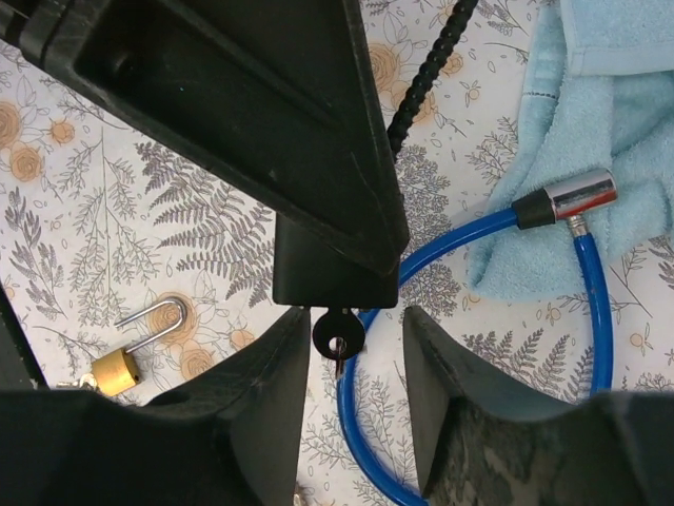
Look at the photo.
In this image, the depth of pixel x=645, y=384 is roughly 29 centimeters.
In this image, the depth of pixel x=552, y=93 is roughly 30 centimeters.
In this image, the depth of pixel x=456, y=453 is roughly 7 centimeters.
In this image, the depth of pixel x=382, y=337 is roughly 32 centimeters.
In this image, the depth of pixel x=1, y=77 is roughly 38 centimeters.
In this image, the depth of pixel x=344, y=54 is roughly 10 centimeters.
